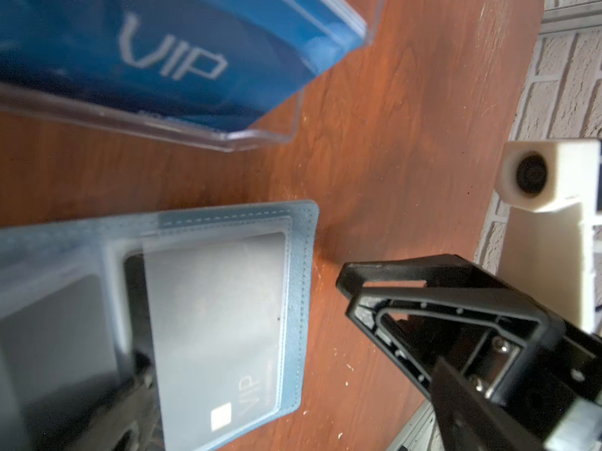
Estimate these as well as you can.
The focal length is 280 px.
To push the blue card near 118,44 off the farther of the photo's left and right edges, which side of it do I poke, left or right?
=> left
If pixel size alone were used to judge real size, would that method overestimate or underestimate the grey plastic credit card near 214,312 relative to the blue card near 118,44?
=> underestimate
